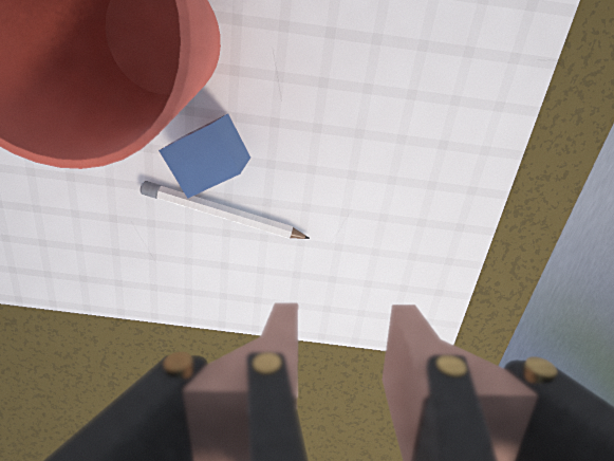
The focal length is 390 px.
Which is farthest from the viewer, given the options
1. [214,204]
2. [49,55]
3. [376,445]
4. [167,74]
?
[376,445]

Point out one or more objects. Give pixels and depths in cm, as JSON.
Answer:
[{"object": "pencil", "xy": [220, 210], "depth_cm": 23.5}, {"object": "block", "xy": [206, 155], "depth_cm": 19.3}, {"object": "cup", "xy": [82, 65], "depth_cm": 18.2}]

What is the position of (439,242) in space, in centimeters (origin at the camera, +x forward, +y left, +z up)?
(25.0, -8.5, -0.8)

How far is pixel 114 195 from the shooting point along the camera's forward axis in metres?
0.24

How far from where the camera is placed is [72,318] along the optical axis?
0.929 ft

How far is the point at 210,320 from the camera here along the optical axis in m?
0.28

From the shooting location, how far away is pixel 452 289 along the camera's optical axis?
26.4 cm

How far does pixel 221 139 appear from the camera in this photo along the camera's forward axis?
18.9 cm

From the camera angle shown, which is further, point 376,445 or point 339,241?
point 376,445

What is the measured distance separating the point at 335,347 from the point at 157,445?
0.786ft

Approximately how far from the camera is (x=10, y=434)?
335 mm

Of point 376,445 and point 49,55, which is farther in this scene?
point 376,445

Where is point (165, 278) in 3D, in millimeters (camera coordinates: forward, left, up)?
(264, 97, -33)

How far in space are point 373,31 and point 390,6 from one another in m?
0.01

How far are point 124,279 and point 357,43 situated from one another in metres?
0.21

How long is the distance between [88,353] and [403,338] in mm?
298

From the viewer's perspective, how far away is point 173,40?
0.20m

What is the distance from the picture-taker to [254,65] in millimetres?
209
